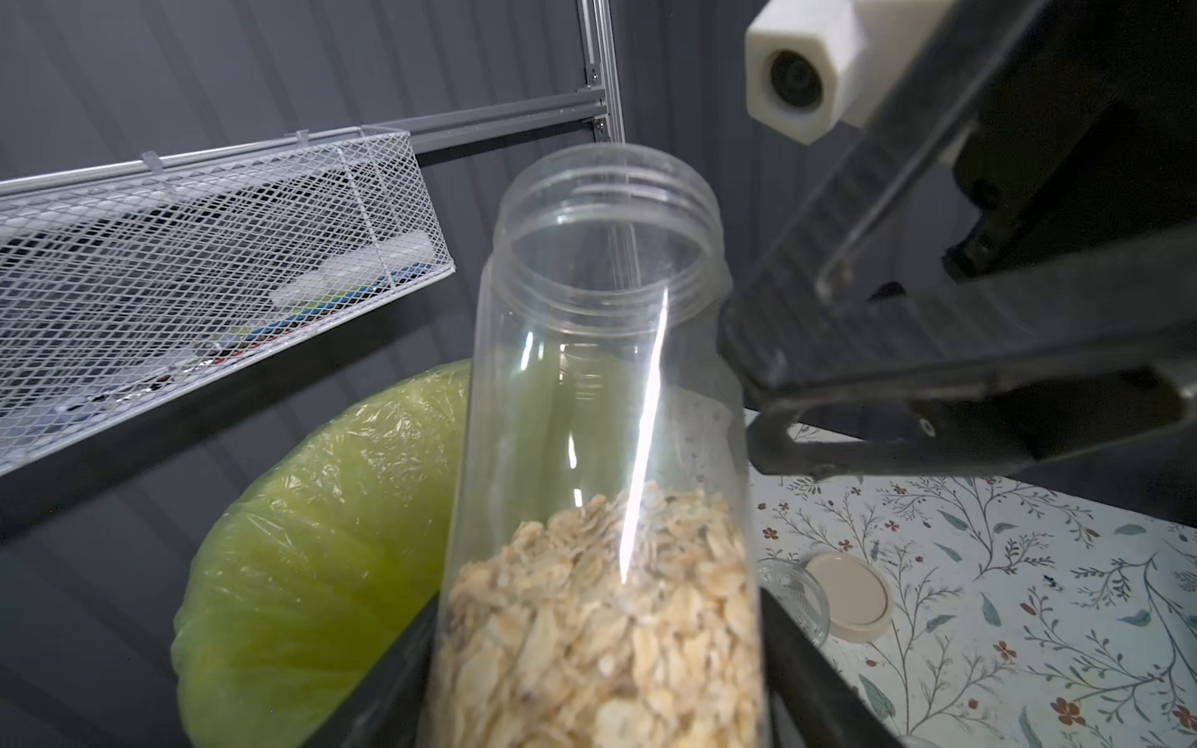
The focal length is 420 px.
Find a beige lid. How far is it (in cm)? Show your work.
Pixel: (854, 585)
Edge pixels: (828, 603), (885, 582)
Span in the image = sqrt((885 - 828)**2 + (603 - 582)**2) = 61 px
Actual span ~ 6.2 cm
Distance = focal length * actual span / span in the image = 420 * 6.2 / 61 = 42.7 cm
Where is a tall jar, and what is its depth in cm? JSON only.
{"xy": [600, 629], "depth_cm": 6.4}
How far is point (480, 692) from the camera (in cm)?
6.2
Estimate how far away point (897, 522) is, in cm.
49.0
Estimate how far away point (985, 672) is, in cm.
36.3
